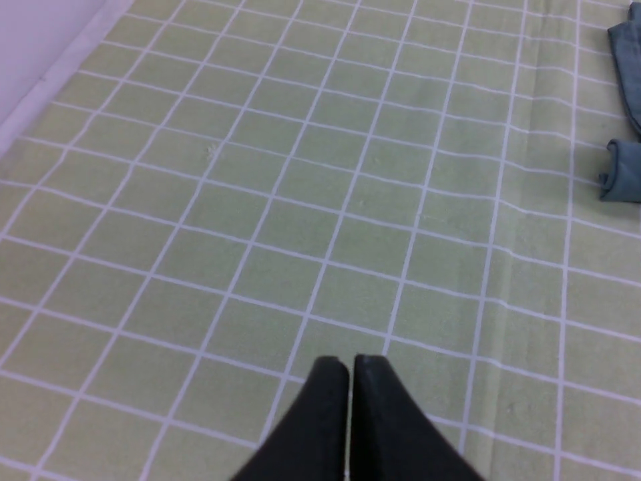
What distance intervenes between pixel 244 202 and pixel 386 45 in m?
0.200

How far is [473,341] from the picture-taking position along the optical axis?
13.05 inches

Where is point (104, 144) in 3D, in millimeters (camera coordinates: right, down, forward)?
(-146, -65, 416)

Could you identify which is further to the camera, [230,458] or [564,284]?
[564,284]

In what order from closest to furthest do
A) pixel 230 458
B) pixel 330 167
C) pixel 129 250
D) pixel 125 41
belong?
pixel 230 458 → pixel 129 250 → pixel 330 167 → pixel 125 41

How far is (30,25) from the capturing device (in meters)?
0.454

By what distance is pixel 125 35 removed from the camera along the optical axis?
49.0 cm

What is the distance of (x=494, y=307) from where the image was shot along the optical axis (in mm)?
345

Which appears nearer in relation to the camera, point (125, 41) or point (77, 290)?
point (77, 290)

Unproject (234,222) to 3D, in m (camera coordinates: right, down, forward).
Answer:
(-0.053, -0.011, 0.378)

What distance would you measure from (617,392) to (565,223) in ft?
0.377

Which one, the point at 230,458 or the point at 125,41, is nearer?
the point at 230,458

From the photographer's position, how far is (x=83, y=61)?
0.469m

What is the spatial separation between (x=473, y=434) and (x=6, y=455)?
0.225 metres

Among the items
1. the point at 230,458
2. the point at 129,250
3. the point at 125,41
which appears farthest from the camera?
the point at 125,41

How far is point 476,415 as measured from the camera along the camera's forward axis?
30.6 cm

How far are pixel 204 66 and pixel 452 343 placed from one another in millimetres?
287

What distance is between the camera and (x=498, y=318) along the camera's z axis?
340mm

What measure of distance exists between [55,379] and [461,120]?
1.033ft

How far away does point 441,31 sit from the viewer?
50.8 cm

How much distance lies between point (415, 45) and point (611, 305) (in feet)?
0.866

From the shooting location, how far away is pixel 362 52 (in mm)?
487

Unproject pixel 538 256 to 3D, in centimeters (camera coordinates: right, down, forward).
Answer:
(13.4, 1.0, 36.8)
